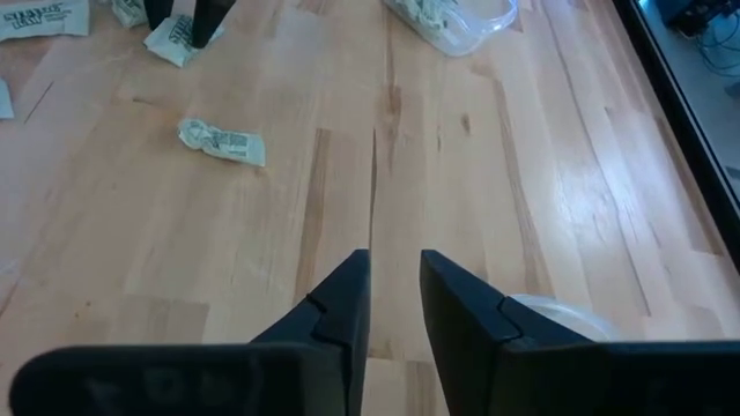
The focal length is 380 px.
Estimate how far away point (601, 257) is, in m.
0.30
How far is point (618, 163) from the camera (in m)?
0.37
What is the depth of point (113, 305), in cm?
18.6
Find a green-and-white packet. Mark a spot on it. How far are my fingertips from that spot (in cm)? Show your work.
Where the fingertips would meet: at (403, 269), depth ~ 10.9 cm
Green-and-white packet: at (237, 146), depth ~ 24.0 cm
Forward = object depth - fingertip depth = 24.0 - 10.9 = 13.1 cm
Right of the fingertips ~ -9.3 cm
Down from the fingertips ~ -5.6 cm
Distance = sqrt(forward**2 + right**2 + down**2) = sqrt(13.1**2 + (-9.3)**2 + (-5.6)**2) = 17.0 cm
